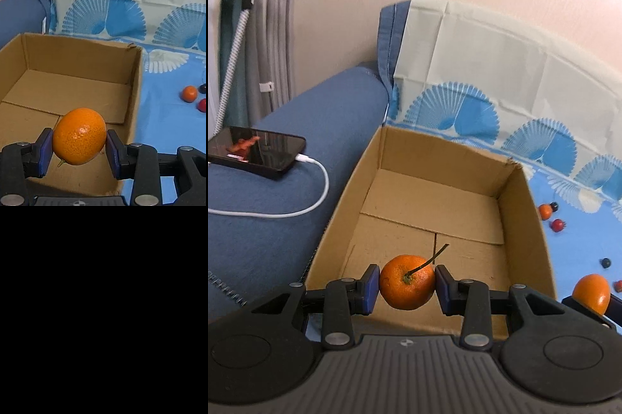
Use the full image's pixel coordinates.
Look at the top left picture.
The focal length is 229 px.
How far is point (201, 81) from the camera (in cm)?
54.8
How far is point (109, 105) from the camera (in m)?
0.46
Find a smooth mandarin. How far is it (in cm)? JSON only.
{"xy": [79, 135], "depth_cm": 12.5}
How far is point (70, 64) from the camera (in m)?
0.53
